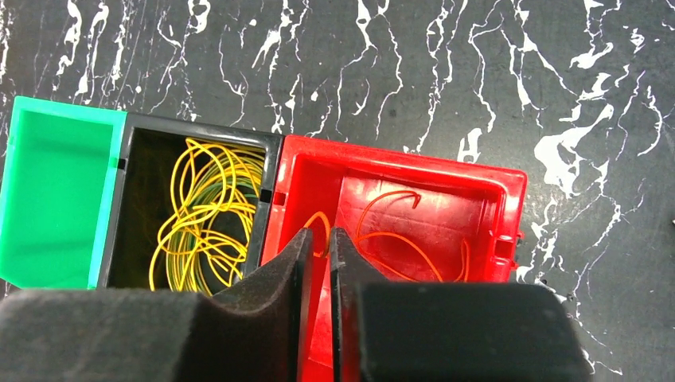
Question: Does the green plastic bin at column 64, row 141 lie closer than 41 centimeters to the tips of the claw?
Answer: yep

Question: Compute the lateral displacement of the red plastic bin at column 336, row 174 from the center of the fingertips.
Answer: right: 0.8 centimeters

